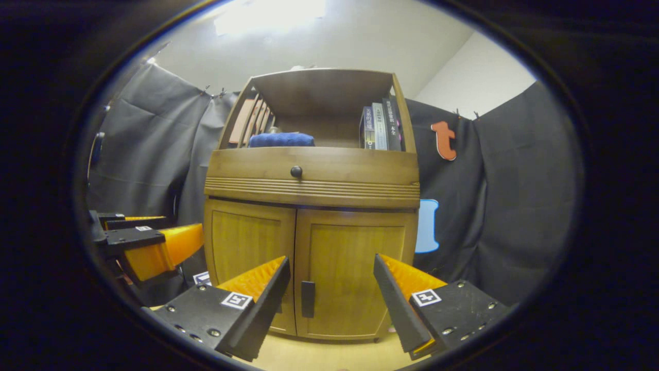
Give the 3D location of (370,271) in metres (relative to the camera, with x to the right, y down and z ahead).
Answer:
(0.088, 0.202, 0.310)

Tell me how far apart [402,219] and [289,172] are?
271 millimetres

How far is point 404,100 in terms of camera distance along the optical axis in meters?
0.44

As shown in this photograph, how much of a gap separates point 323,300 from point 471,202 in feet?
3.08

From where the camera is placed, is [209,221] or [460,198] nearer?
[209,221]

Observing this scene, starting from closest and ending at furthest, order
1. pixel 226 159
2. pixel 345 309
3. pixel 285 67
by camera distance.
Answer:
pixel 345 309 < pixel 226 159 < pixel 285 67

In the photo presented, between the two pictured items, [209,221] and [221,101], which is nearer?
[209,221]

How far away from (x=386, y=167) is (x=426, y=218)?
22.39 inches

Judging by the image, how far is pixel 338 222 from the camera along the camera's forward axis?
332mm

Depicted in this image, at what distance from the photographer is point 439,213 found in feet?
2.35

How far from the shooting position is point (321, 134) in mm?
770

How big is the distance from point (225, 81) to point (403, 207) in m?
2.29

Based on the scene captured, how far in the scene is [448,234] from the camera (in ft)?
2.26

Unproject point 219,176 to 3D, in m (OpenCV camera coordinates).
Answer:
(-0.279, -0.037, 0.349)

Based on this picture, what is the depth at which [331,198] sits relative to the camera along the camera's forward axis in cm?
33.1

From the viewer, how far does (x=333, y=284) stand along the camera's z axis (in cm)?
31.0

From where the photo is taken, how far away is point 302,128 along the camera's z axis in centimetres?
78.3

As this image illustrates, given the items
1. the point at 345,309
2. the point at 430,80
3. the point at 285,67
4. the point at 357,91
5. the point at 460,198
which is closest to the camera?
the point at 345,309

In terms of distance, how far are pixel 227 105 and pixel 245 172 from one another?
0.85 m

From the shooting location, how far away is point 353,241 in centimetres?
32.5

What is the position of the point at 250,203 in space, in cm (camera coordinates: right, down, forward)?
(-18.4, 3.7, 35.3)

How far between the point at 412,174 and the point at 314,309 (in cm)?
42.7

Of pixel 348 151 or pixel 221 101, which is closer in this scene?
pixel 348 151
